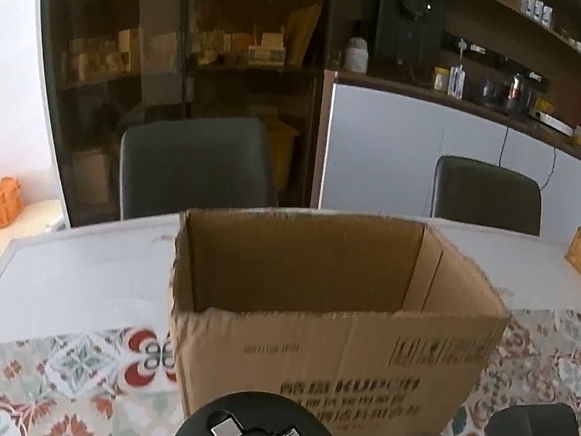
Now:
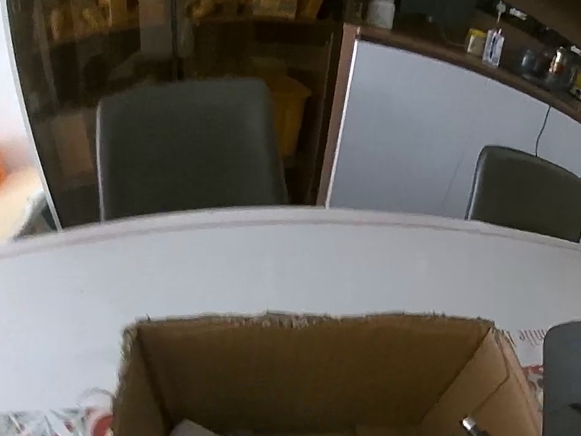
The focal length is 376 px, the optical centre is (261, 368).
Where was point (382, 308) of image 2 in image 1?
hidden
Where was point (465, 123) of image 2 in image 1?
[432, 149]
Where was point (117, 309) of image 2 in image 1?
[148, 269]
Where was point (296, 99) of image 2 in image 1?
[287, 138]
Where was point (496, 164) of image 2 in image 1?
[451, 170]
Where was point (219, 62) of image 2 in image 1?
[220, 105]
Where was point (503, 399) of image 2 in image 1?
[443, 269]
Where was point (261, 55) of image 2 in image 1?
[255, 100]
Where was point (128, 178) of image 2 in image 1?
[146, 198]
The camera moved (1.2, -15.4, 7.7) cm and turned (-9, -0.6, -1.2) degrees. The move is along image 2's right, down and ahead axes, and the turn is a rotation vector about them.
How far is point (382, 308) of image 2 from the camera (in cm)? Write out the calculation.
Same point in image 1: hidden, so can't triangulate
Depth ≈ 41.8 cm
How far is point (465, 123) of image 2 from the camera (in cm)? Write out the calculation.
Same point in image 1: (432, 149)
Lens distortion: too large to triangulate
Depth ≈ 75.7 cm
